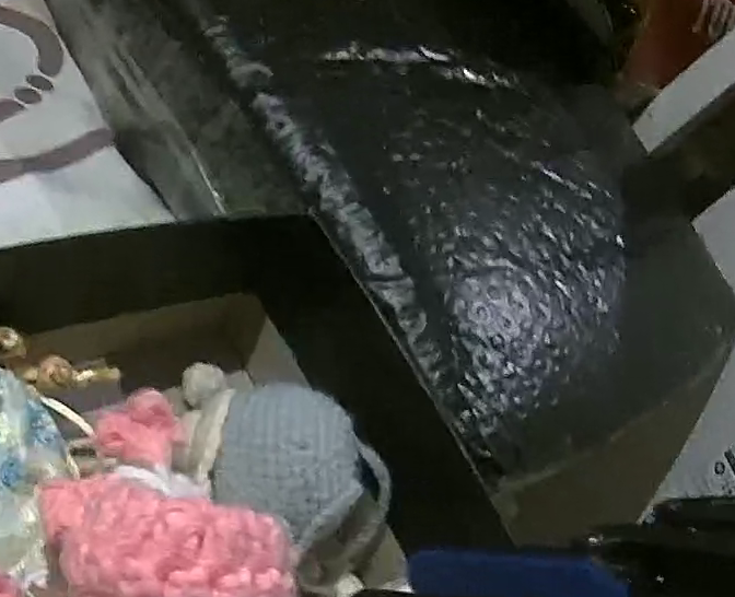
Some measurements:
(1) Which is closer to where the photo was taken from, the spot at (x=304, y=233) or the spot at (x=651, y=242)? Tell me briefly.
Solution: The spot at (x=304, y=233) is nearer.
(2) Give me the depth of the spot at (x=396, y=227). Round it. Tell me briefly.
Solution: It's roughly 27 centimeters from the lens.
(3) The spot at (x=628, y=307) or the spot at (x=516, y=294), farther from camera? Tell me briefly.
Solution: I think the spot at (x=628, y=307).
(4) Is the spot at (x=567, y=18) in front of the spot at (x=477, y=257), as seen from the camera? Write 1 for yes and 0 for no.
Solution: 0
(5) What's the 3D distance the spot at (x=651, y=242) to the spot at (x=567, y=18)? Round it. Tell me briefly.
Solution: approx 12 centimeters
